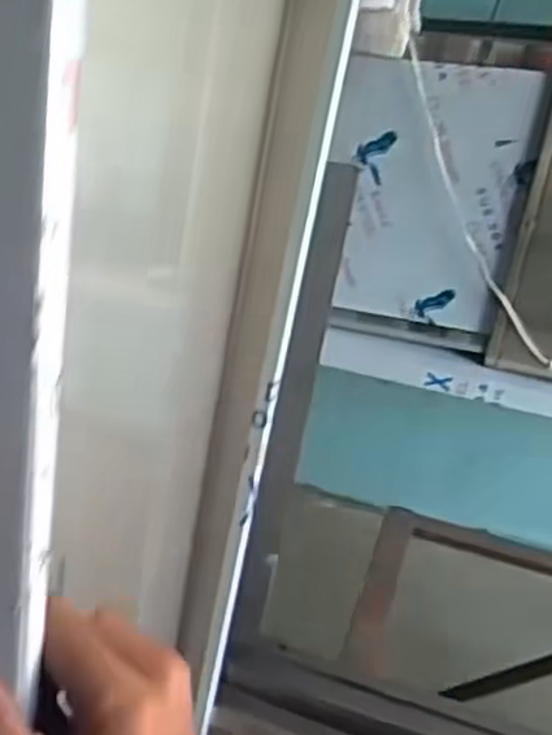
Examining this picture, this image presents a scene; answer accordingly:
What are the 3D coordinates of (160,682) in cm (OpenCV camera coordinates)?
(-4.1, 11.0, 28.4)

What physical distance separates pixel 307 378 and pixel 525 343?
37.7 cm

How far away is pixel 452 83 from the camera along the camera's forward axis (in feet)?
4.753

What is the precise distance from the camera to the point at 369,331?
163.1 centimetres

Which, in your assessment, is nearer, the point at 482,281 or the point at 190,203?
the point at 190,203

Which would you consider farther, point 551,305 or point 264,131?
point 551,305

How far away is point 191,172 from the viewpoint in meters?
0.589

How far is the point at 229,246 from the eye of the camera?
0.607m

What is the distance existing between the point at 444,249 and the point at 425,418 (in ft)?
2.707

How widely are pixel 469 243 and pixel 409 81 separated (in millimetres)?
286

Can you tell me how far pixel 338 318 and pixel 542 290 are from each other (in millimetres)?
356

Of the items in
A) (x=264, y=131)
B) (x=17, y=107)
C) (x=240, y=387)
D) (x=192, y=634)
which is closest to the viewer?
(x=17, y=107)

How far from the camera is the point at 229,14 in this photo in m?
0.544

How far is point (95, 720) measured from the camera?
0.853ft

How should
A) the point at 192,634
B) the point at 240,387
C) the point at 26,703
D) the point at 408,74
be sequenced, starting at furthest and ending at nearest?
the point at 408,74
the point at 192,634
the point at 240,387
the point at 26,703

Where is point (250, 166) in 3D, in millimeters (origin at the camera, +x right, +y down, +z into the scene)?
(-21, -135, 580)

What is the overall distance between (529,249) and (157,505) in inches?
39.21

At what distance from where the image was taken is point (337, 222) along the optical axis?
1349mm

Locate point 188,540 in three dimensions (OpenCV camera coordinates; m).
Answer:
(-0.076, 0.148, 0.704)

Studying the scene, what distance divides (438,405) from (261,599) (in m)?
0.912

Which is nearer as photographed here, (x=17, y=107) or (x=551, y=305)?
(x=17, y=107)

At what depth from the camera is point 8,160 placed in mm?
192

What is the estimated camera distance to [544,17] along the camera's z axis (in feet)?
6.669
